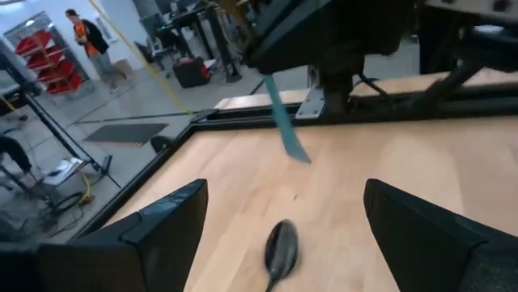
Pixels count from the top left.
How far away from the fingertips is the black-bowled spoon seen at (280, 248)? [mm]
around 207 millimeters
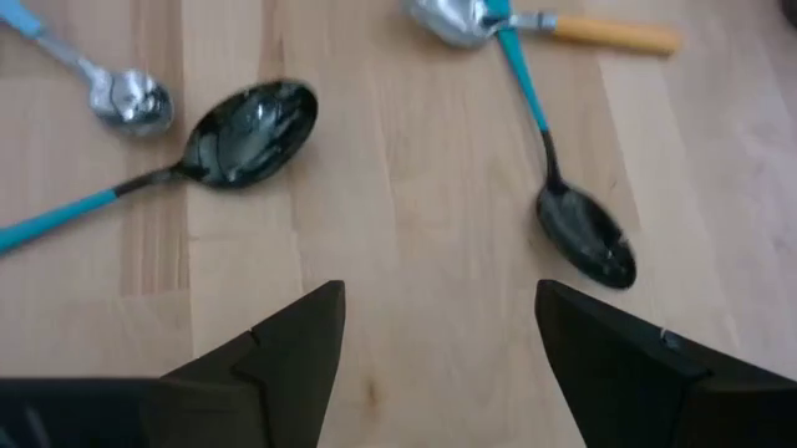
How far away from the fingertips is the black-bowled spoons seen at (249, 125)? [mm]
around 114 millimeters
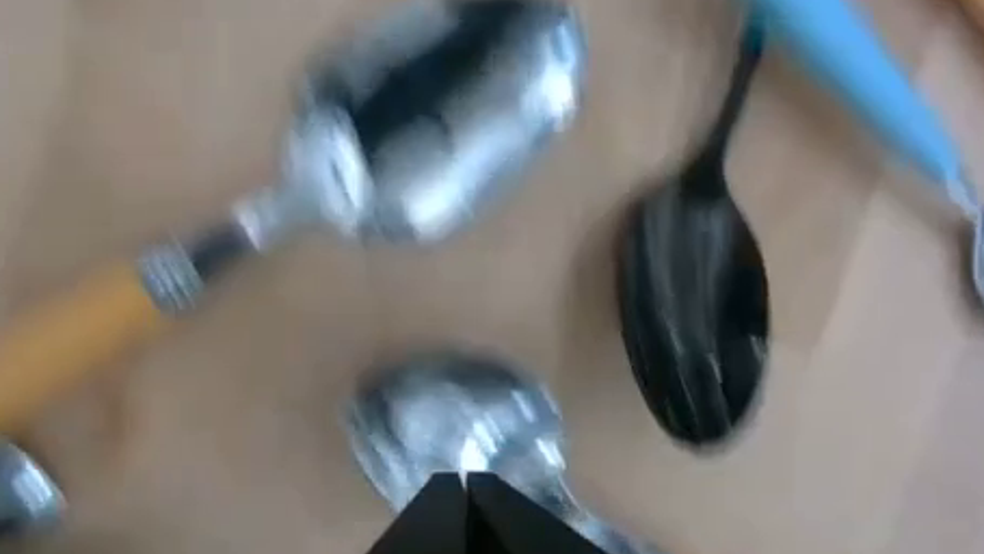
How far away from the fingertips is the silver spoon bowl seen at (442, 427)? [mm]
around 31 millimeters
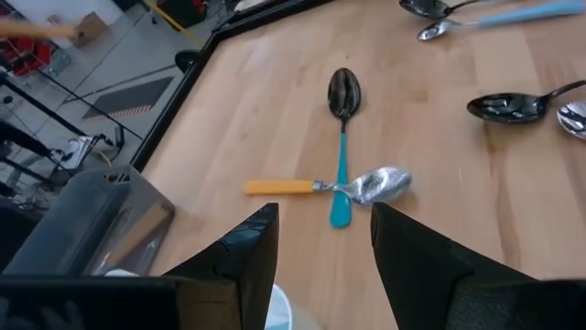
How far away from the fingertips is the orange-handled spoon seen at (315, 187)? [mm]
around 191 millimeters
